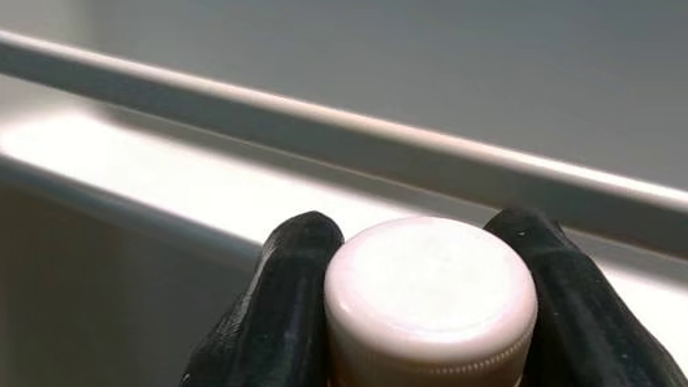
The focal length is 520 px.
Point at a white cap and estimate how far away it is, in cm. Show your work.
Position in the image: (431, 299)
Opposite edges: (329, 331), (531, 331)
Span in pixels = 531 − 329 = 202 px
Real span ≈ 2.5 cm
Distance = focal length × real span / span in pixels = 520 × 2.5 / 202 = 6.4 cm
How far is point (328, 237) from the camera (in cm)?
7.8
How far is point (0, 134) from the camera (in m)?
0.188
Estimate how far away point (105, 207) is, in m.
0.166
